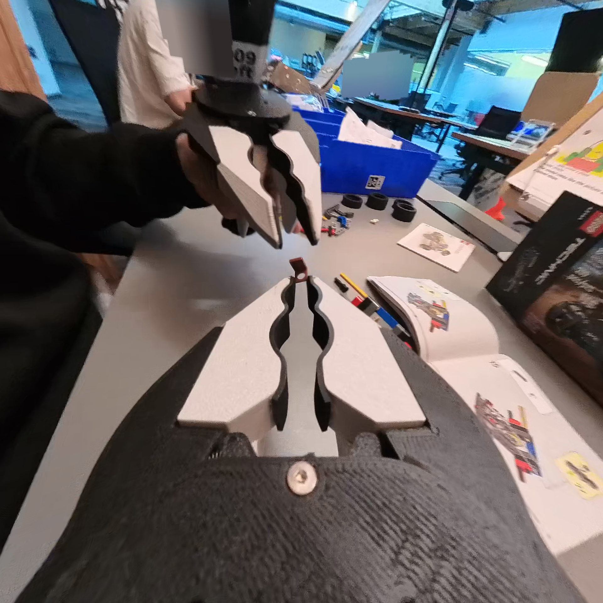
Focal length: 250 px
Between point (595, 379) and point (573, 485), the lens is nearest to point (573, 485).
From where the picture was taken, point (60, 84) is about 3.60 m away.
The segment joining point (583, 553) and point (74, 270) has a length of 0.45 m.
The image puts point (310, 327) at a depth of 0.25 m.
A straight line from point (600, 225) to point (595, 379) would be 0.15 m long.
